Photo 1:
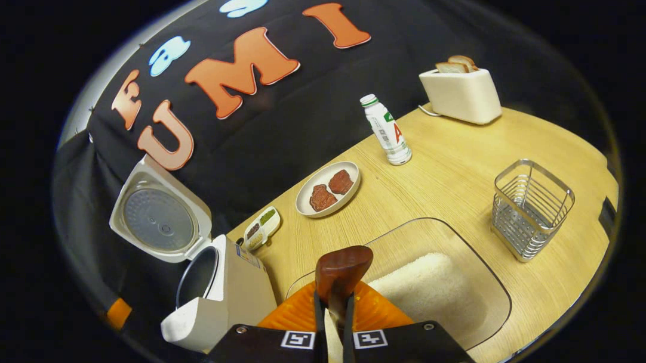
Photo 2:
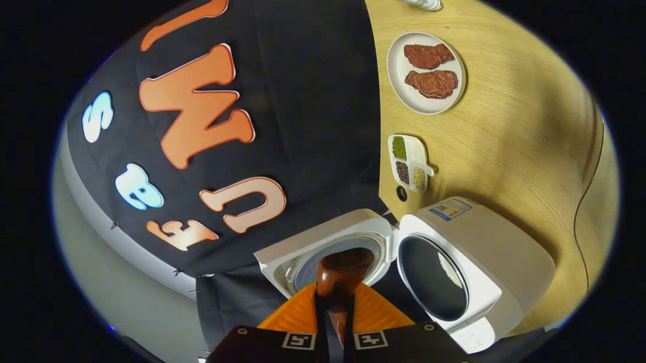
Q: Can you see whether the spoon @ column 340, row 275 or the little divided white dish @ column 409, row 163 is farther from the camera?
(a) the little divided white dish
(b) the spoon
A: a
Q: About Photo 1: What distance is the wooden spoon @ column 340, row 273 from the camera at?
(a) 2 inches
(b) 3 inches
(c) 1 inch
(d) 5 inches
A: b
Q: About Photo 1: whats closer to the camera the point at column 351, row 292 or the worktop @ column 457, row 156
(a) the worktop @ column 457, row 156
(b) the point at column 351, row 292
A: b
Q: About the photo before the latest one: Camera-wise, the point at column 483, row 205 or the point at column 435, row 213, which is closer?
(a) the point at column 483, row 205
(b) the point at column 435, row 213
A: a
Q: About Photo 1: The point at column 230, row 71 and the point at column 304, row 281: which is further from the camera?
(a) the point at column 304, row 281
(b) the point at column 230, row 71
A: b
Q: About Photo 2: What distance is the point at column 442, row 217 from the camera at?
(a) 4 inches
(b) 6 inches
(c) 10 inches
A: c
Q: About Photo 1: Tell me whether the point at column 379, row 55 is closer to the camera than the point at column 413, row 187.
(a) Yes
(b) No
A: b
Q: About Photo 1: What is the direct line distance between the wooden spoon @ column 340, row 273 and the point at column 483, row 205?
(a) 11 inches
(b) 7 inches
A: a
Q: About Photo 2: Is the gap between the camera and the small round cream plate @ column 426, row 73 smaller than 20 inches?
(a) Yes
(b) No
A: a
